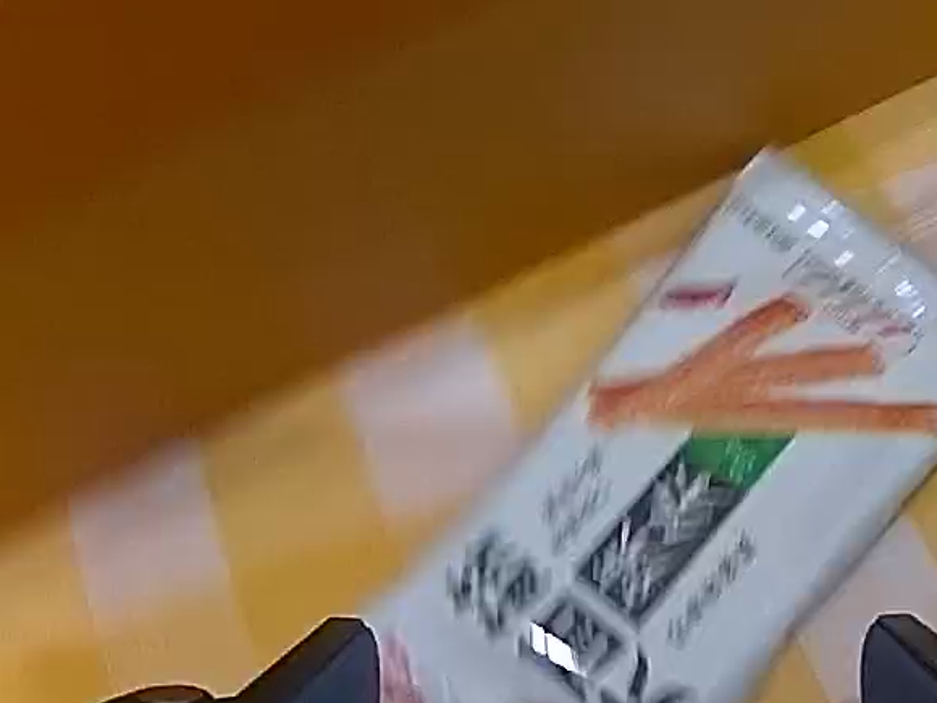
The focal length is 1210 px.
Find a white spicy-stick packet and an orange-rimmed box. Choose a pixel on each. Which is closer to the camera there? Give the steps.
White spicy-stick packet: at (574, 656), depth ≈ 18.9 cm
Orange-rimmed box: at (438, 36), depth ≈ 15.5 cm
Compare the depths: 15.5 < 18.9
Closer to the camera: orange-rimmed box
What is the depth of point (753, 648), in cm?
19.0
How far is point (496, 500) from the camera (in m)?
0.196
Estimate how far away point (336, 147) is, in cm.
16.3
